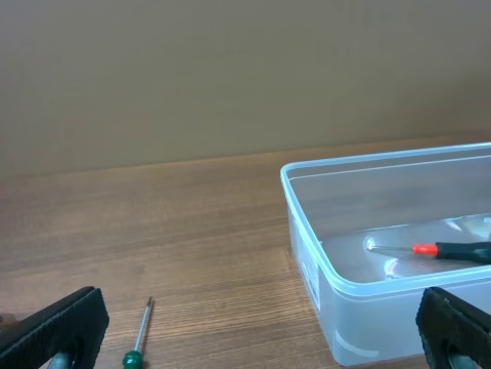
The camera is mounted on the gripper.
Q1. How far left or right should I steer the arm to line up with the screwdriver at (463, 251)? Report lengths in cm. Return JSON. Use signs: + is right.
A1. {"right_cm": 20.7}

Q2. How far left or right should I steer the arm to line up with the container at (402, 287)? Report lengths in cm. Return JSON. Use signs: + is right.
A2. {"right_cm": 8.3}

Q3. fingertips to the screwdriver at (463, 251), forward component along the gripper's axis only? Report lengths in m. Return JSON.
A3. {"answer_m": 0.207}

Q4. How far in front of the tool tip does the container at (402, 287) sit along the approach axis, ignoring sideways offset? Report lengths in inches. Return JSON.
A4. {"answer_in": 3.1}

